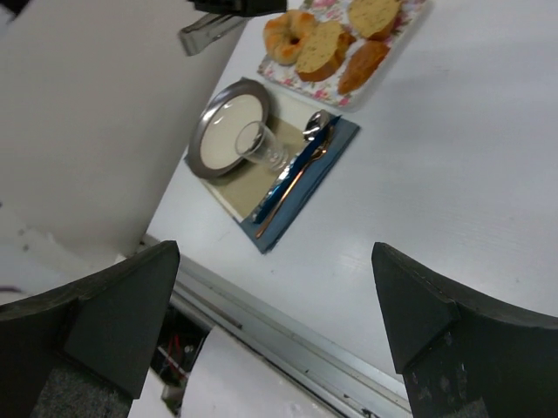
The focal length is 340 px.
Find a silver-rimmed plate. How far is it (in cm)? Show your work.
Location: (241, 104)
Edges: (199, 177), (254, 81)
Apparent size = √((254 - 199)² + (177 - 81)²) = 111 px
Physical size ≈ 21.8 cm
Distance = focal length · physical size / apparent size = 340 · 21.8 / 111 = 66.8 cm
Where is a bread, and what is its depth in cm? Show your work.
Location: (324, 50)
Edges: (304, 80), (341, 25)
Apparent size = √((341 - 304)² + (80 - 25)²) = 66 px
Physical size ≈ 10.8 cm
Distance = focal length · physical size / apparent size = 340 · 10.8 / 66 = 55.6 cm
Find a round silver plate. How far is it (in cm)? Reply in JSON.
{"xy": [247, 86], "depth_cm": 68.4}
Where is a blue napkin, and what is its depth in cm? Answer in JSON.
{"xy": [345, 131], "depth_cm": 51.2}
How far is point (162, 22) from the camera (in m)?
0.77
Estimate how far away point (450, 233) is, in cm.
37.3
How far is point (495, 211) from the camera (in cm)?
35.4
